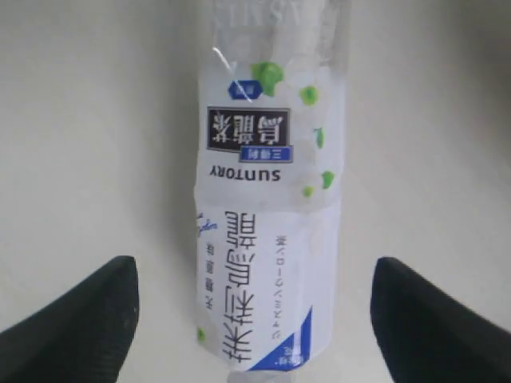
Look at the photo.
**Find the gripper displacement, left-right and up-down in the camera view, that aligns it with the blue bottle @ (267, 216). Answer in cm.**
0.6 to the right, 0.8 up

